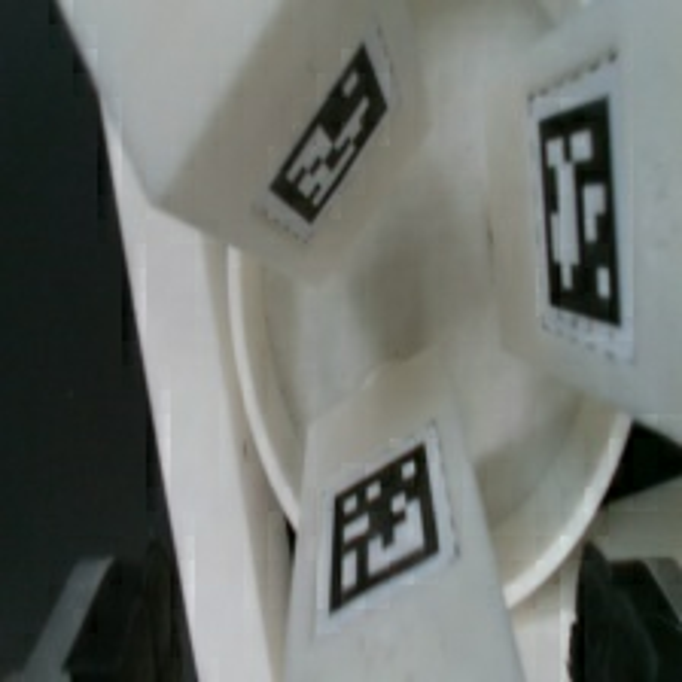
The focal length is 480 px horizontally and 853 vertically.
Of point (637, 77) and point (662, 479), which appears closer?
point (637, 77)

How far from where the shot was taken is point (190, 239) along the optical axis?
122 mm

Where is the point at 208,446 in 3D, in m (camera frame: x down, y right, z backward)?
(0.016, -0.036, -0.126)

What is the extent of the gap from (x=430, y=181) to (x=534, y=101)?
40 millimetres

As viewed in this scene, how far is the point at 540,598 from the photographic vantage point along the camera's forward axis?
123mm

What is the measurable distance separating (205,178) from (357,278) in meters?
0.075

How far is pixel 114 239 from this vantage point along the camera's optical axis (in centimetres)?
15.6

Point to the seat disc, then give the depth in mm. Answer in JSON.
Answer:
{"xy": [580, 458], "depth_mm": 123}

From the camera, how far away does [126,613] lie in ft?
0.236

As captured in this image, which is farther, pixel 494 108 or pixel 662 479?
pixel 662 479

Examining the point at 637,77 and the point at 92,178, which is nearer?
the point at 637,77

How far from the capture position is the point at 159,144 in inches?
2.41

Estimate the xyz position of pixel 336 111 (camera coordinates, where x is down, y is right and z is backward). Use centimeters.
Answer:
(-2.0, -0.2, -7.8)

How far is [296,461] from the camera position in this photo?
0.442 ft

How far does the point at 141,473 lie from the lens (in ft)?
0.529

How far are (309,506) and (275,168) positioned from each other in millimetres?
45

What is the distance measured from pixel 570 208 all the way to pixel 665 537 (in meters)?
0.071

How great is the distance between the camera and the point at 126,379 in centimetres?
15.9
